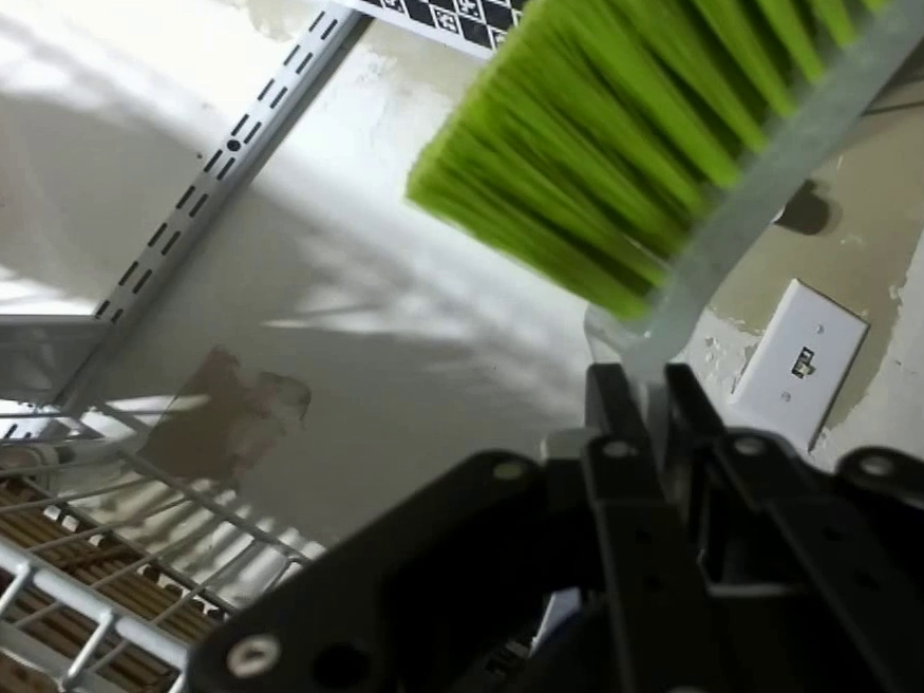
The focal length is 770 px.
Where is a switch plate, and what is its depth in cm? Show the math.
Position in the image: (802, 358)
Edge pixels: (756, 349), (836, 392)
Span in pixels = sqrt((836 - 756)**2 + (392 - 349)**2) = 91 px
Real span ~ 6.8 cm
Depth = focal length * real span / span in pixels = 770 * 6.8 / 91 = 57.5 cm
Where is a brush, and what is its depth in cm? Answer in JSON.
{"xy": [690, 68], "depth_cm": 16.2}
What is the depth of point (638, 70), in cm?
16.0
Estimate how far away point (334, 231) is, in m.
0.568
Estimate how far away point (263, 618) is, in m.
0.089
